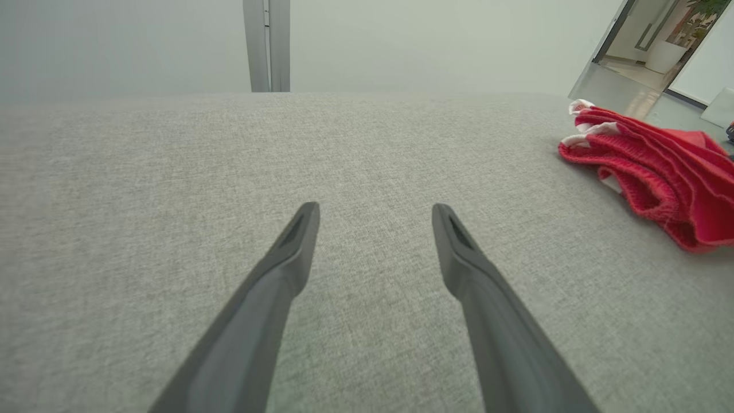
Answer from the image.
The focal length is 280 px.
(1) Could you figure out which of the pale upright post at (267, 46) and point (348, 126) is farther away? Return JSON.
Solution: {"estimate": "pale upright post at (267, 46)"}
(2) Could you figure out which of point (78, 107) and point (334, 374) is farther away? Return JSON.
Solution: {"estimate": "point (78, 107)"}
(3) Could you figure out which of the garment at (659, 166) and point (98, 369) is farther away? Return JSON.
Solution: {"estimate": "garment at (659, 166)"}
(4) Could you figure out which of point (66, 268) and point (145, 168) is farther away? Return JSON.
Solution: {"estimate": "point (145, 168)"}
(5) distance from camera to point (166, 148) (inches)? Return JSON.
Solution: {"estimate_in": 6.8}
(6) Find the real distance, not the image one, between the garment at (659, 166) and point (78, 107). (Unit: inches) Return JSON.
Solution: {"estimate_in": 17.3}
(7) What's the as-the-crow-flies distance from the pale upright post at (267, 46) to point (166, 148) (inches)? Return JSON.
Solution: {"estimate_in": 16.9}
